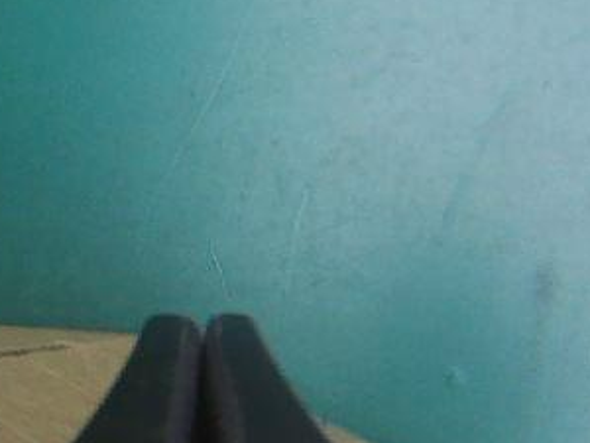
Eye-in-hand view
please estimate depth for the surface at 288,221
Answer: Roughly 306 millimeters.
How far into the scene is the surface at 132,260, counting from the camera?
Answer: Roughly 312 millimeters.
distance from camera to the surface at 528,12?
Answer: Roughly 301 millimeters.
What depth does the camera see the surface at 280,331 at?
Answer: Roughly 304 millimeters.
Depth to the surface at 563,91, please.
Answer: Roughly 298 millimeters.
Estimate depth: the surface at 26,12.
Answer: Roughly 323 millimeters.
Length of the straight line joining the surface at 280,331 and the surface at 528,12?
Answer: Roughly 123 millimeters.
